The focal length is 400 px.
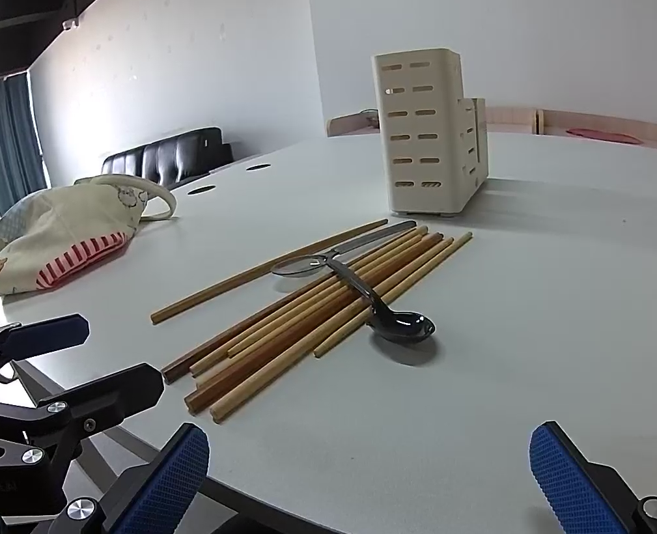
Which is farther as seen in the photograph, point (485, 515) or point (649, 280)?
point (649, 280)

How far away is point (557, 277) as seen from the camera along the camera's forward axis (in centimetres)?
24.6

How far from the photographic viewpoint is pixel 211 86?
2319 millimetres

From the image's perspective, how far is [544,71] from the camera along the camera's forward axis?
1285 millimetres

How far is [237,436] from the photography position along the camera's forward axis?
161 mm

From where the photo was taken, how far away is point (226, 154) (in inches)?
95.80

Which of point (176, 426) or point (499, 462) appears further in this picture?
point (176, 426)

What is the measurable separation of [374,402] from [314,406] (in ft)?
0.090

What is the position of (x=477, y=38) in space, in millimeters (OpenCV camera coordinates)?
(571, -958, 1362)

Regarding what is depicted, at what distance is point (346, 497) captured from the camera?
125 mm

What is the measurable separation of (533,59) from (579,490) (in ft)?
5.514

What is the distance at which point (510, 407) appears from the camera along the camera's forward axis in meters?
0.150

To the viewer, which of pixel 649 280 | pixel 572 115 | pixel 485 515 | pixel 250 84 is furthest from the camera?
pixel 250 84

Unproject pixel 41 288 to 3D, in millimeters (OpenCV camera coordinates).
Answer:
(-341, 12, 384)

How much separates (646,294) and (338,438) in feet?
0.739

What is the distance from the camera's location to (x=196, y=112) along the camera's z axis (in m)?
2.466

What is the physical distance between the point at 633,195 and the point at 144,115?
10.297 feet

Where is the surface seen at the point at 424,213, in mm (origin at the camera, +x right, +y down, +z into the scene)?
(95, -55, 393)

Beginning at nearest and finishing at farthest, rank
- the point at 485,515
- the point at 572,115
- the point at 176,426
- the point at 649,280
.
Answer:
the point at 485,515
the point at 176,426
the point at 649,280
the point at 572,115

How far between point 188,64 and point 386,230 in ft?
8.522

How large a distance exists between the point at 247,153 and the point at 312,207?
2.091m

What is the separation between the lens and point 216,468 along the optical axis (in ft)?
0.473

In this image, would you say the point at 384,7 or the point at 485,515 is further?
the point at 384,7
